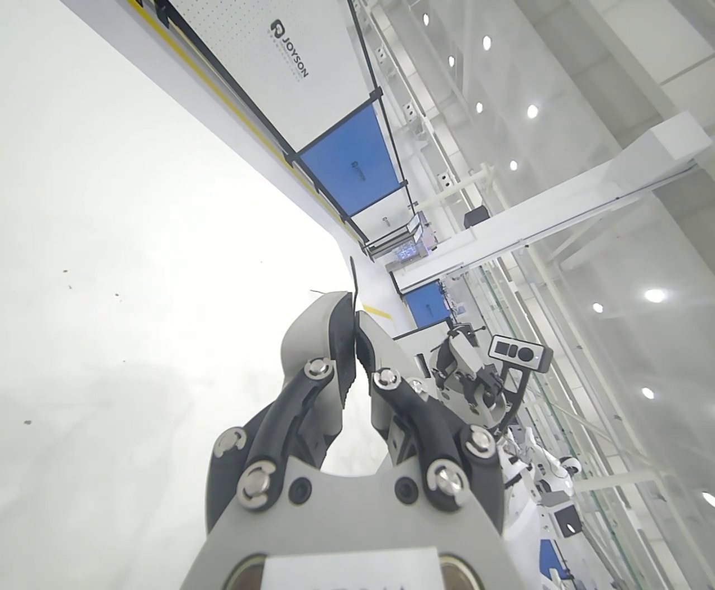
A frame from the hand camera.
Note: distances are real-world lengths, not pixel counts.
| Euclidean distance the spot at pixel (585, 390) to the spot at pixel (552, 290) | 1.98 m. |
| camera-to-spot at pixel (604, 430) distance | 4.45 m. |
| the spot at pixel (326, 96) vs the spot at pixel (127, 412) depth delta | 1.82 m. |
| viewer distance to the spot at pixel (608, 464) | 4.37 m. |
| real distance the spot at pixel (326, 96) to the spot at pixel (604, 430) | 6.58 m. |
